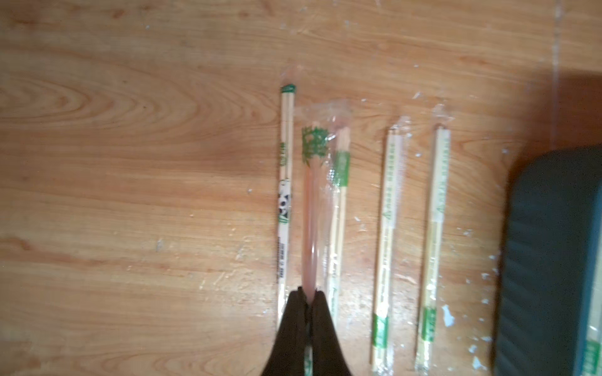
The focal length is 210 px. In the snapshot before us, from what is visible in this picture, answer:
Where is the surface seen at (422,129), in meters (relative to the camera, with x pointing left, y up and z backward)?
(-0.102, 0.042, -0.181)

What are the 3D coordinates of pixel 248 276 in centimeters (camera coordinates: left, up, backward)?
(4.8, -7.6, -18.2)

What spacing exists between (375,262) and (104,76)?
0.266 metres

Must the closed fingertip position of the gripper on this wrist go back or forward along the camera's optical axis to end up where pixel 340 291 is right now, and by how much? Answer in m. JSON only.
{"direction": "forward", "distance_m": 0.090}

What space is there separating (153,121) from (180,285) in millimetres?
130

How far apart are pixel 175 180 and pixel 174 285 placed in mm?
84

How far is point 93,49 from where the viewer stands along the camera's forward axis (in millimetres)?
165

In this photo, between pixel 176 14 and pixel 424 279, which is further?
pixel 424 279

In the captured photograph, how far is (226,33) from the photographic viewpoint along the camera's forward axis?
0.169 metres

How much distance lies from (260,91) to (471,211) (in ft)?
0.687

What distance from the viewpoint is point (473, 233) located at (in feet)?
0.624

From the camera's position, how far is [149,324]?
0.180 metres

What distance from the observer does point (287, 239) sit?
0.179 meters

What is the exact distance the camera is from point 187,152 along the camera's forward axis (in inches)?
6.82

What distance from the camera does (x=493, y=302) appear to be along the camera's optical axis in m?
0.195

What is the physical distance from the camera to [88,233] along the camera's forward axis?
174 mm

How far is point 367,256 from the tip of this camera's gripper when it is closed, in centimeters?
10.7

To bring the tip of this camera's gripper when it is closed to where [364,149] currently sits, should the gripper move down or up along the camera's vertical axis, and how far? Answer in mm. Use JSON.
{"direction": "up", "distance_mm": 76}

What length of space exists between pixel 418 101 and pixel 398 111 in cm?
1.9

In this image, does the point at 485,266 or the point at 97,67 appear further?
the point at 485,266

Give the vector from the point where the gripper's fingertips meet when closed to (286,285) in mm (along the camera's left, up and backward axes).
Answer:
(15, -34, -88)

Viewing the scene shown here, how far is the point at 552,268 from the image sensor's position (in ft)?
0.501

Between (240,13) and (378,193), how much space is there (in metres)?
0.179

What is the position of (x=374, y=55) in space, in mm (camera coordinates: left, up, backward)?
(-59, 99, -176)
